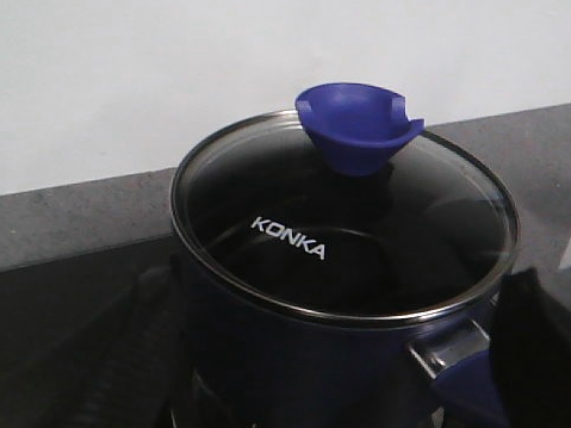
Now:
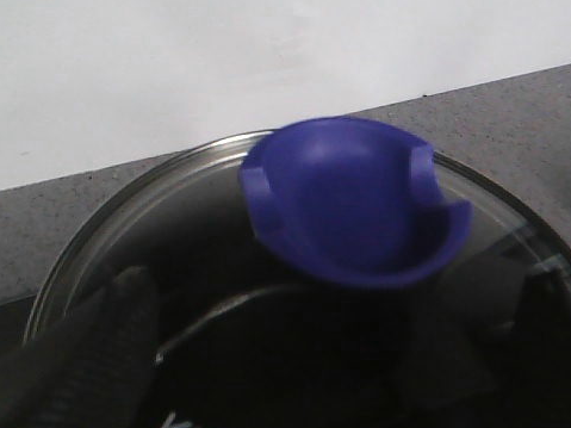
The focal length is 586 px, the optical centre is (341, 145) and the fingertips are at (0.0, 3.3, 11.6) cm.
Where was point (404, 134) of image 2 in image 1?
[389, 90]
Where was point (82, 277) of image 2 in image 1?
[190, 183]
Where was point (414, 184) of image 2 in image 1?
[393, 114]
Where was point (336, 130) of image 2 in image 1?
[349, 89]
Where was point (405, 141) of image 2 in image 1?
[390, 95]
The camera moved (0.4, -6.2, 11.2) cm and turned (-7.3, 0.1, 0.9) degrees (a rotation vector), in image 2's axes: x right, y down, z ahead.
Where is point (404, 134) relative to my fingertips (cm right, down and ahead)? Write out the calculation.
In image 1: (389, 90)
Lens distortion: small
Without the rotation = (389, 90) rotated by (7.3, -0.1, -0.9) degrees = (387, 13)
Disparity in y = 13 - 134 = -121 px
Pixels from centre = 13 - 145 = -132 px
Depth = (focal length * move down - pixels from centre * move ahead) / disparity = (586 * (-6.2) - (-132) * 11.2) / (-121) = (-3633.2 - (-1478.4)) / (-121) = -2154.8 / (-121) = 17.8 cm
Right of the camera = (x - centre x) * depth / focal length = (404 - 341) * 17.8 / 586 = 1.9 cm
Down from the camera = (y - centre y) * depth / focal length = (134 - 145) * 17.8 / 586 = -0.3 cm
From the fingertips = (right, down, depth) - fingertips = (1.9, -0.3, 17.8) - (0.0, 3.3, 11.6) = (1.9, -3.6, 6.2) cm
Between the fingers? no
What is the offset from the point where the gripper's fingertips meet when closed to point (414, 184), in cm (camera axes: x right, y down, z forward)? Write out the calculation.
In image 1: (393, 114)
Lens distortion: small
Without the rotation = (393, 114) rotated by (7.3, -0.1, -0.9) degrees = (392, 37)
Disparity in y = 37 - 184 = -147 px
Pixels from centre = 37 - 145 = -108 px
Depth = (focal length * move down - pixels from centre * move ahead) / disparity = (586 * (-6.2) - (-108) * 11.2) / (-147) = (-3633.2 - (-1209.6)) / (-147) = -2423.6 / (-147) = 16.5 cm
Right of the camera = (x - centre x) * depth / focal length = (414 - 341) * 16.5 / 586 = 2.1 cm
Down from the camera = (y - centre y) * depth / focal length = (184 - 145) * 16.5 / 586 = 1.1 cm
From the fingertips = (right, down, depth) - fingertips = (2.1, 1.1, 16.5) - (0.0, 3.3, 11.6) = (2.1, -2.2, 4.9) cm
Between the fingers? no
